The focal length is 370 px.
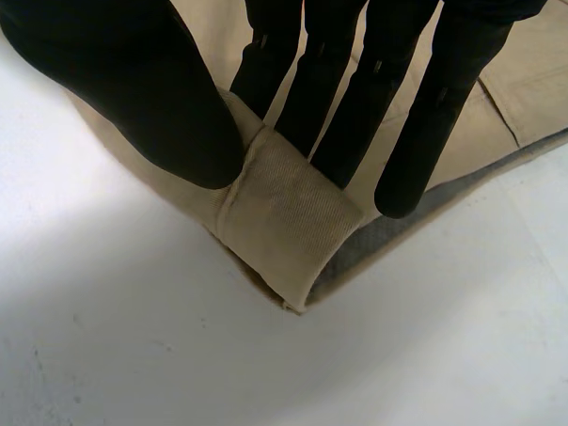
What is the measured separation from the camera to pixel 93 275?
14.2 centimetres

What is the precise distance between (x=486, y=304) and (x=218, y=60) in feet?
0.60

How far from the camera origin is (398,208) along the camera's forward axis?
123 millimetres

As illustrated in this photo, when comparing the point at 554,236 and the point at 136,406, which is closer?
the point at 136,406

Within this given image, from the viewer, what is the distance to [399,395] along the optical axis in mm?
159

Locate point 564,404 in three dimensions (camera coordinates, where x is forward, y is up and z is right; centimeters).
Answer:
(18.1, -9.3, 13.5)

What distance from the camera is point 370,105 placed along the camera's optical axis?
0.423 ft

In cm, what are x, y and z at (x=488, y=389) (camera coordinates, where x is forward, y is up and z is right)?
(17.2, -8.1, 9.4)

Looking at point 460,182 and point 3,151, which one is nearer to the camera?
point 3,151

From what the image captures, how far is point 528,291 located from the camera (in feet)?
0.65

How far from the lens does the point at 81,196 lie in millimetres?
150

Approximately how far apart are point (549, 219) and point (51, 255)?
10.21 inches

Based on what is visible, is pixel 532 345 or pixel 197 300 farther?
pixel 532 345

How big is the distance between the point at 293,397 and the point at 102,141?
13.2 cm

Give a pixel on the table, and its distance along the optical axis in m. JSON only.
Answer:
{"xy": [125, 339], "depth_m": 0.138}

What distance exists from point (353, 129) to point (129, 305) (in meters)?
0.11

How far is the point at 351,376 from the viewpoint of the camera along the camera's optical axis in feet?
0.51

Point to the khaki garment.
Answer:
[284,218]

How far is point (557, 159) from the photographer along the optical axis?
24.0 centimetres
